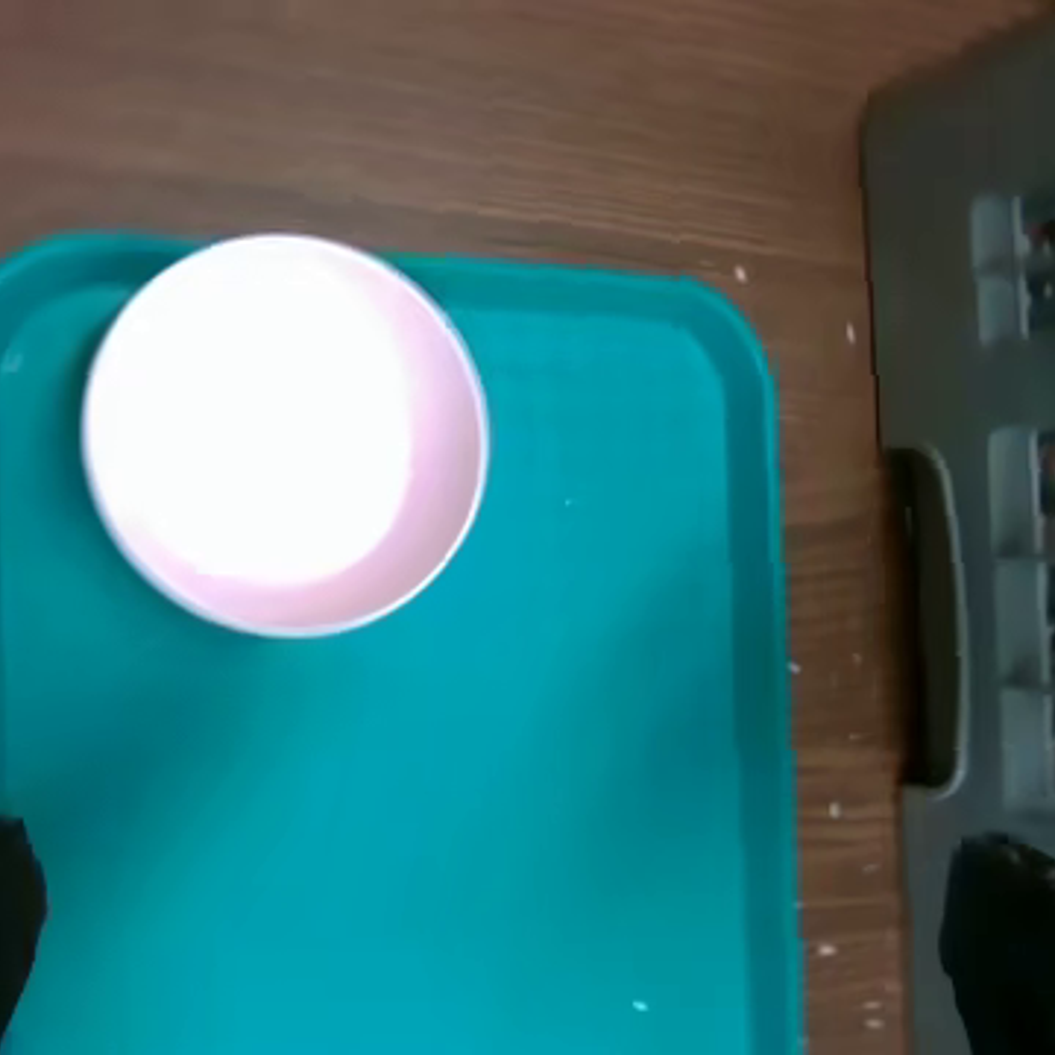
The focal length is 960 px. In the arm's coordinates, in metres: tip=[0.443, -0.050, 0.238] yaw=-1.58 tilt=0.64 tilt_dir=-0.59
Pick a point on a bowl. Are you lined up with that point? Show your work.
Bowl: at (288, 443)
Where the gripper would land if lowered straight down: (217, 671)
Error right in the picture: about 0.018 m
Error up in the picture: about 0.076 m
Picture right, in the arm's axes = (cos(yaw), sin(yaw)) = (cos(-1.58), sin(-1.58)) = (-0.009, -1.000)
Picture up, in the arm's axes = (-sin(yaw), cos(yaw)) = (1.000, -0.009)
Move = error right * picture right + error up * picture up = 0.018 * (-0.009, -1.000) + 0.076 * (1.000, -0.009) = (0.076, -0.019) m
New position = tip + move = (0.443, -0.050) + (0.076, -0.019) = (0.519, -0.069) m
Distance to move = sqrt(0.076^2 + (-0.019)^2) = 0.078 m
Lined up (within 0.02 m)? 0.078 >= 0.02, so no
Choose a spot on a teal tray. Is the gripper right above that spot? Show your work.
Teal tray: at (411, 833)
Where the gripper would land if lowered straight down: (217, 671)
Error right in the picture: about 0.069 m
Error up in the picture: about -0.058 m
Picture right, in the arm's axes = (cos(yaw), sin(yaw)) = (cos(-1.58), sin(-1.58)) = (-0.009, -1.000)
Picture up, in the arm's axes = (-sin(yaw), cos(yaw)) = (1.000, -0.009)
Move = error right * picture right + error up * picture up = 0.069 * (-0.009, -1.000) + (-0.058) * (1.000, -0.009) = (-0.059, -0.068) m
New position = tip + move = (0.443, -0.050) + (-0.059, -0.068) = (0.384, -0.118) m
Distance to move = sqrt((-0.059)^2 + (-0.068)^2) = 0.090 m
Lined up (within 0.02 m)? 0.090 >= 0.02, so no
